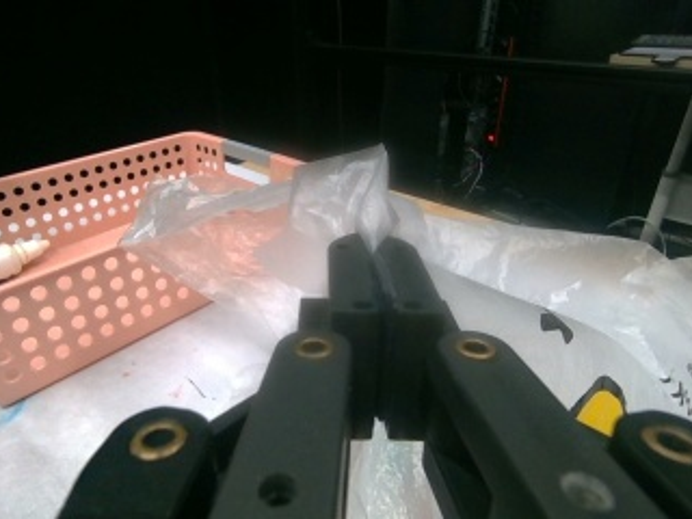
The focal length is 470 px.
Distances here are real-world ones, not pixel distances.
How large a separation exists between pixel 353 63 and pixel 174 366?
3.824 feet

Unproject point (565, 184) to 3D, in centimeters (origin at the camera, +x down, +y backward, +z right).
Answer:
(-27.6, -176.1, 81.0)

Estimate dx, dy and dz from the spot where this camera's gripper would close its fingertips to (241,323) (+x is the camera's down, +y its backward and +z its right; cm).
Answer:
(4.2, -24.2, -8.5)

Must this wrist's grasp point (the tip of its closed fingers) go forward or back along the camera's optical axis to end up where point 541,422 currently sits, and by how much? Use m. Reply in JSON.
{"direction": "back", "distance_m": 0.055}

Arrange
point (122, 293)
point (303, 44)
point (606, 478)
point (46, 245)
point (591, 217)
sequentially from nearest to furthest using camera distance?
point (606, 478), point (122, 293), point (46, 245), point (303, 44), point (591, 217)

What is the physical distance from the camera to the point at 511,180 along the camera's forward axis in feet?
6.416

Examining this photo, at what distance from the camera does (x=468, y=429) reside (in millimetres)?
62

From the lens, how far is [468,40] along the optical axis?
187.6cm

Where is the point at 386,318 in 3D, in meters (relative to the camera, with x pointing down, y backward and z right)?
(0.011, -0.084, 0.007)

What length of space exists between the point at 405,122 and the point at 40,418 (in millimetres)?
1558

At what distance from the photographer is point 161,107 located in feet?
3.696

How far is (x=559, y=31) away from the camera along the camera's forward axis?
1.734m

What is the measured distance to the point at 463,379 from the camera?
2.60 inches

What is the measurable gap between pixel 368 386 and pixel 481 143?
197.6 centimetres

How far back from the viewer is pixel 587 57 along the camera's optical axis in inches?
66.52

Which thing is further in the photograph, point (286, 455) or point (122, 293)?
point (122, 293)

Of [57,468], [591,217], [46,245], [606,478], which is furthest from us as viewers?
[591,217]

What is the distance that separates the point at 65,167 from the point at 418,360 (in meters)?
0.468

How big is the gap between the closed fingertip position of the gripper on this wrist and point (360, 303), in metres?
0.027

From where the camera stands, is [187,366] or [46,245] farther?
[46,245]

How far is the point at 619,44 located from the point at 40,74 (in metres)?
1.710

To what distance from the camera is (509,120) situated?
1887mm

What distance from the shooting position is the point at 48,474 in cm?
24.3

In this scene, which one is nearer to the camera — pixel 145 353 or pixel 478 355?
pixel 478 355

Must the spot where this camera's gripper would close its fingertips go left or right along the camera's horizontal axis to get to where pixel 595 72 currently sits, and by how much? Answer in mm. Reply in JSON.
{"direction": "right", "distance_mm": 483}

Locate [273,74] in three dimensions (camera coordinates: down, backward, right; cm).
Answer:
(-54.0, -136.4, -21.2)

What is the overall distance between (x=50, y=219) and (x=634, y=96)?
164.5cm
